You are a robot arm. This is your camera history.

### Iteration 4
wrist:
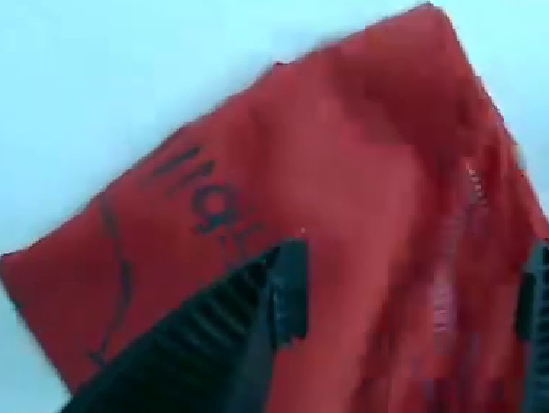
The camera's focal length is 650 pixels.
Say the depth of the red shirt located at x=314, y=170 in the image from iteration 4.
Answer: 205 millimetres

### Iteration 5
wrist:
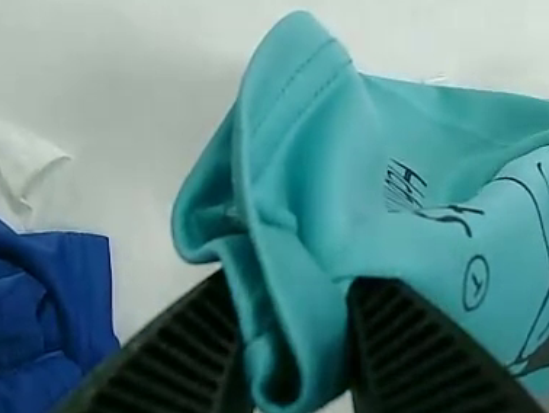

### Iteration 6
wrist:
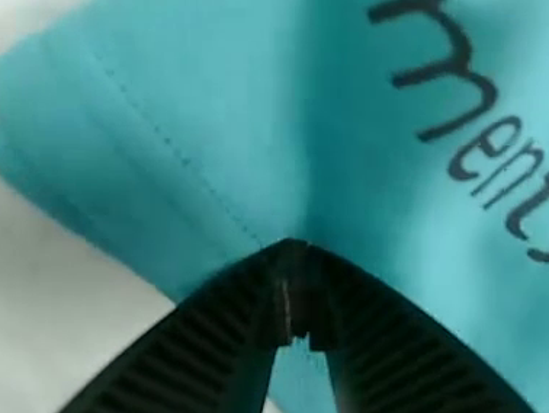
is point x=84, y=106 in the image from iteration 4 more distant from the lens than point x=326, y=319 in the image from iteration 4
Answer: yes
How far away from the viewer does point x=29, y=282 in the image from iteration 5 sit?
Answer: 312 millimetres
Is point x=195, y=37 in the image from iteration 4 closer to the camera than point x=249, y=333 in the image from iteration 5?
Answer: no
